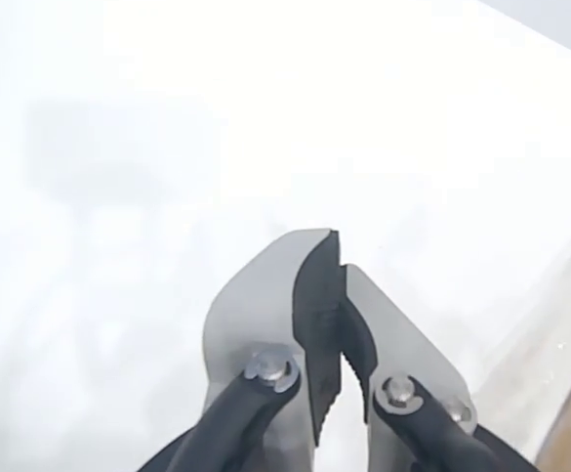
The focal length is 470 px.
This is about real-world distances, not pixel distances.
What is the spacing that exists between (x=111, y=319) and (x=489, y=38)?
0.697 feet

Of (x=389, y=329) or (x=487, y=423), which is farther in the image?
(x=487, y=423)

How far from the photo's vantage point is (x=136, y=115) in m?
0.20

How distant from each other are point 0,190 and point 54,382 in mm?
78

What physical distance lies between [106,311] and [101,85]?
0.09 metres

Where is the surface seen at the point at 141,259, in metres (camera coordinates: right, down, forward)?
(-0.058, 0.010, 0.194)

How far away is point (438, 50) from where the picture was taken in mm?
215

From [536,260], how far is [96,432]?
0.21m

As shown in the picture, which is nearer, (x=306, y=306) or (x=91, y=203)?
(x=306, y=306)

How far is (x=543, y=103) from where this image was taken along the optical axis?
221 mm

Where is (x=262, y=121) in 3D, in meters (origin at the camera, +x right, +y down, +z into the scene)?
(-0.010, -0.048, 0.203)

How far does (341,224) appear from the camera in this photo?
8.08 inches

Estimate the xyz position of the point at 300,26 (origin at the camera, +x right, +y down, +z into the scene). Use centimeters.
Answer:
(0.7, -9.0, 20.7)

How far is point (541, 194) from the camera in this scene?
0.717 feet

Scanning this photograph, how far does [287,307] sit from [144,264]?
0.11m

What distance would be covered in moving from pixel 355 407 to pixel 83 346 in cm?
11.8

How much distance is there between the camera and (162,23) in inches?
7.83

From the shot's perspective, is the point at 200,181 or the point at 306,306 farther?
the point at 200,181

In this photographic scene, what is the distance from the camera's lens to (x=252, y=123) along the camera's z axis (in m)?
0.20

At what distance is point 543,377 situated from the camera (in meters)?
0.21

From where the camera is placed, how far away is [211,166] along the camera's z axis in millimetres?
199
